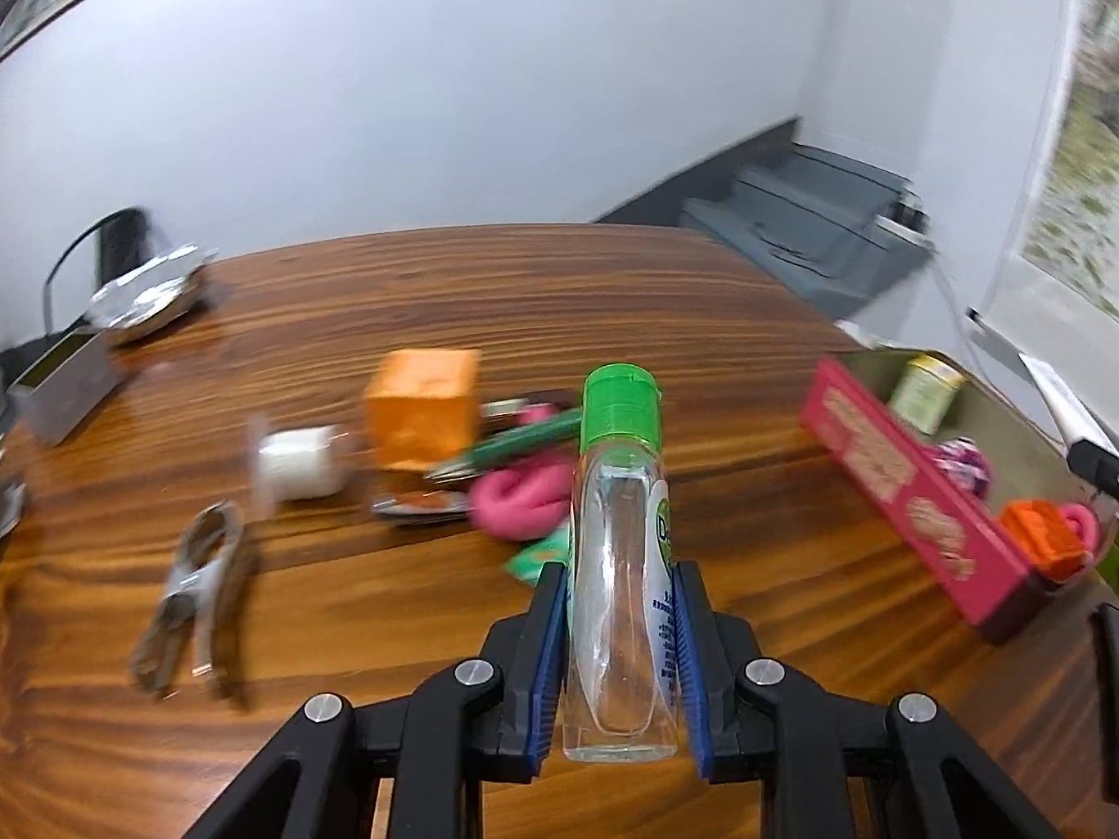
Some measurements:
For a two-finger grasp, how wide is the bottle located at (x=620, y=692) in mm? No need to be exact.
Roughly 22 mm

